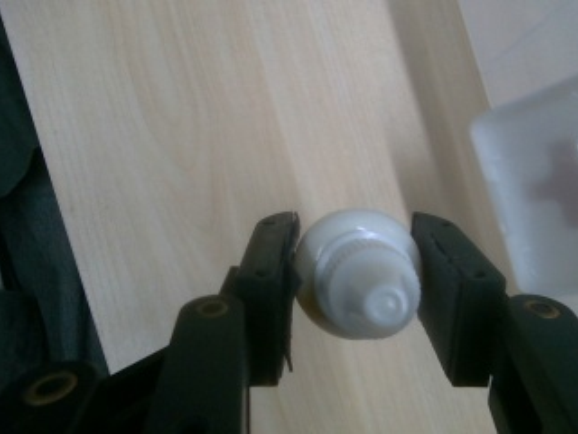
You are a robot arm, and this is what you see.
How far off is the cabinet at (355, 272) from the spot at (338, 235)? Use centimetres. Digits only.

not in frame

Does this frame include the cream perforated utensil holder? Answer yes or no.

no

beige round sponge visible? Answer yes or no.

no

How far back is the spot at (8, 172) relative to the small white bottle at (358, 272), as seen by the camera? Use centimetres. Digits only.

15.6

